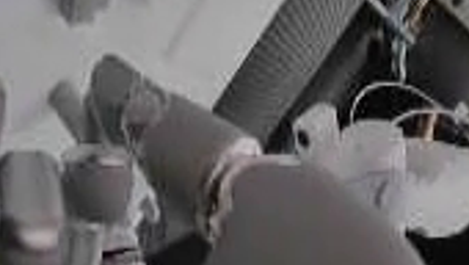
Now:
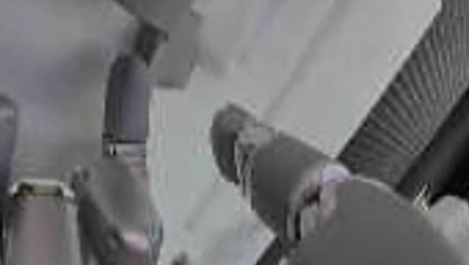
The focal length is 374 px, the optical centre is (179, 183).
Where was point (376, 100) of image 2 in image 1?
[265, 27]
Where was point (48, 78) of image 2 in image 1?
[31, 5]
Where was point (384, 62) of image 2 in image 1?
out of view
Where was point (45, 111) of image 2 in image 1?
[26, 30]
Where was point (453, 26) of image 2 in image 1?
out of view
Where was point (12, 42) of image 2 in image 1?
out of view
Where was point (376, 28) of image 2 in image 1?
out of view
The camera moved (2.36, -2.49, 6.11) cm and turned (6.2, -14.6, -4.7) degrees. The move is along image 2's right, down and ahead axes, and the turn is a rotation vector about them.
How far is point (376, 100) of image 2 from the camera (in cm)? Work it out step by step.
Match in image 1: (265, 27)
Lens distortion: too large to triangulate
Depth ≈ 31.9 cm
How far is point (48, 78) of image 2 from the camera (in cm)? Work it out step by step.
Match in image 1: (31, 5)
Lens distortion: too large to triangulate
Depth ≈ 12.3 cm
